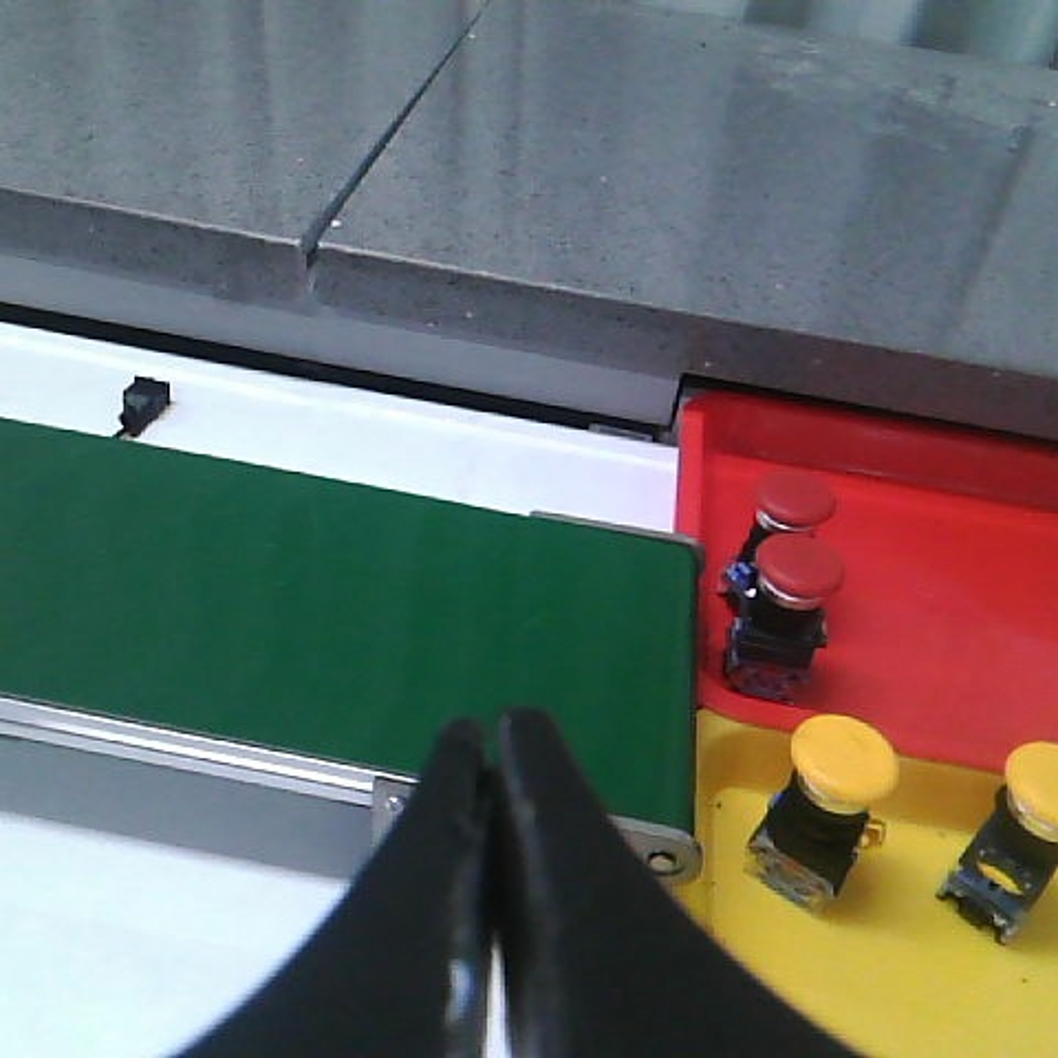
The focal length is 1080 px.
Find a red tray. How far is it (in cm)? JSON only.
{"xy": [1015, 607], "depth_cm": 56.9}
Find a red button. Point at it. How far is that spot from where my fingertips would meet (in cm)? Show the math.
Where the fingertips would meet: at (514, 801), depth ~ 11.7 cm
Red button: at (794, 497), depth ~ 49.9 cm
Ahead = object depth - fingertip depth = 49.9 - 11.7 = 38.2 cm
Right of the fingertips ~ 13.8 cm
Down from the fingertips ~ -3.5 cm
Total distance = sqrt(ahead**2 + right**2 + down**2) = sqrt(38.2**2 + 13.8**2 + (-3.5)**2) = 40.8 cm
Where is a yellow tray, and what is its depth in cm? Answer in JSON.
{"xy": [887, 968], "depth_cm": 40.5}
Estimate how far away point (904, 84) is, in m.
0.964
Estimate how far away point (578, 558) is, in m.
0.466
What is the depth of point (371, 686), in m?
0.400
